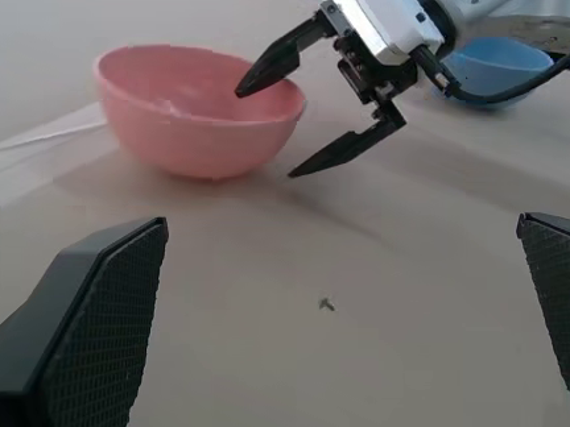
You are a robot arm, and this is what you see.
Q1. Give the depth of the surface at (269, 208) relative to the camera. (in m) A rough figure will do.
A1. It's about 0.33m away.

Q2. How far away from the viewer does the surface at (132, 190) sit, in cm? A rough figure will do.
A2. 33cm, roughly.

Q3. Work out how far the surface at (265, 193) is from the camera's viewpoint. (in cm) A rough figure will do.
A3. 35cm, roughly.

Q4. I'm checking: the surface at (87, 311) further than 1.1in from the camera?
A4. Yep

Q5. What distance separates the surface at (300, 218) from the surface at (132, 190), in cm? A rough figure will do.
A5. They're about 11cm apart.

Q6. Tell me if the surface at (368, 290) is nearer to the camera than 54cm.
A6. Yep

